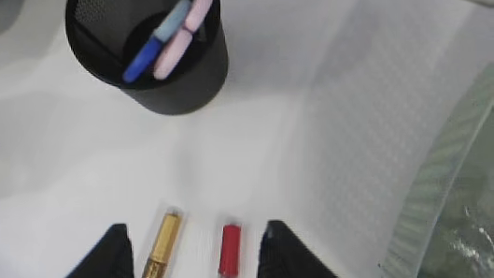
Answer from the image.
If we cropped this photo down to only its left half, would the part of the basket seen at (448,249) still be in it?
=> No.
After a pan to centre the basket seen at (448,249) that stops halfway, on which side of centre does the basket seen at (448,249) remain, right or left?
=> Right.
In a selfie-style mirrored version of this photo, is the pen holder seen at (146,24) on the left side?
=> No.
